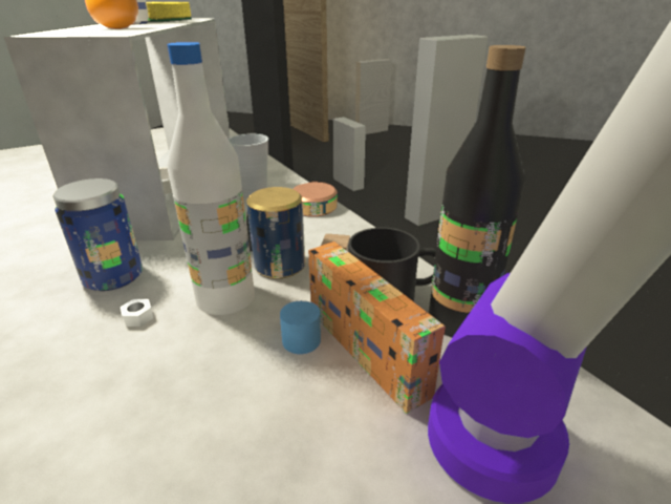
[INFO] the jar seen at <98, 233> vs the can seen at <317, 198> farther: The can
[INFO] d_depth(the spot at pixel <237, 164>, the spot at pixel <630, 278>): 241 millimetres
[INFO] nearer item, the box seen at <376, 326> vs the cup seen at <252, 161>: The box
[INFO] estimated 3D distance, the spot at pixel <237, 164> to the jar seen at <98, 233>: 209 millimetres
